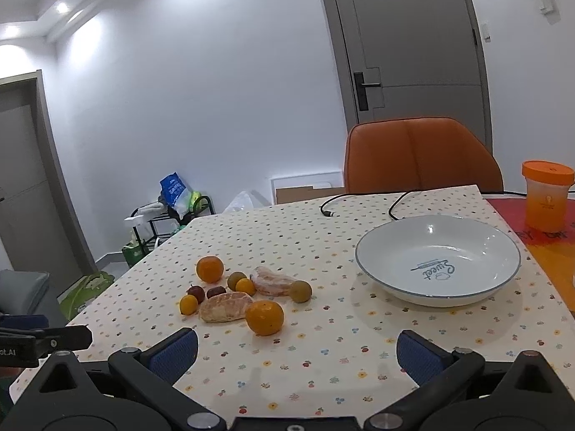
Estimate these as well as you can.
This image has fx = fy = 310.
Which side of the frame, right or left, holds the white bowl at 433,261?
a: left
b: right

b: right

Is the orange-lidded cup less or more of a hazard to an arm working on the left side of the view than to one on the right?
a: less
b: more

a: less

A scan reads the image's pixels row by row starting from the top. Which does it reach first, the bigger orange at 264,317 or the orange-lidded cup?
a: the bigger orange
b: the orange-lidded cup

b: the orange-lidded cup

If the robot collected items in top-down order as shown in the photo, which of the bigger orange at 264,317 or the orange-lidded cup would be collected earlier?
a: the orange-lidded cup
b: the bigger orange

a: the orange-lidded cup

